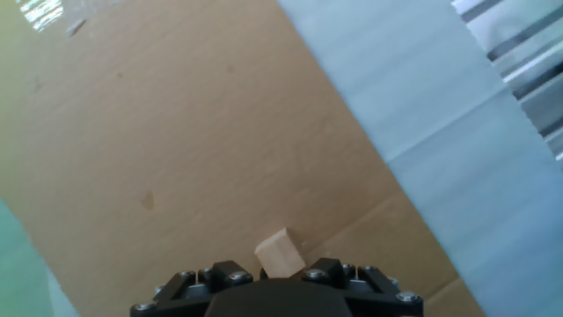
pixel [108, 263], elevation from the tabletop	0.000m
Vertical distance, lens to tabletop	0.337m
